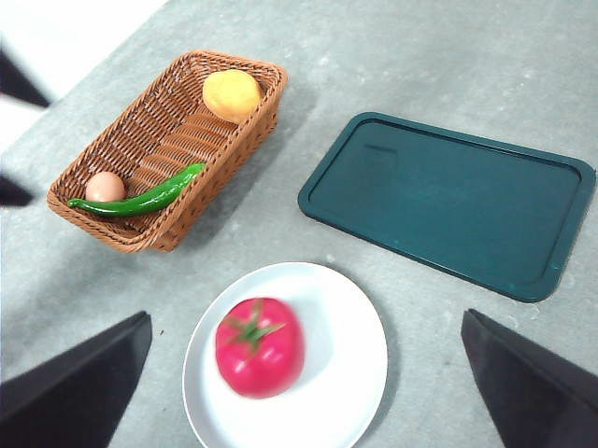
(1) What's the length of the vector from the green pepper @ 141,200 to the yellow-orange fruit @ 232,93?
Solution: 0.167m
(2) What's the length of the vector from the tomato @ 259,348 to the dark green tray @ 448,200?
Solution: 0.241m
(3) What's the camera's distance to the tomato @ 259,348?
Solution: 0.335m
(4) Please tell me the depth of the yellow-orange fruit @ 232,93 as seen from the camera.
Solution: 0.513m
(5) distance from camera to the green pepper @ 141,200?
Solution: 0.492m
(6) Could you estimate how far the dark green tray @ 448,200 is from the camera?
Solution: 0.431m
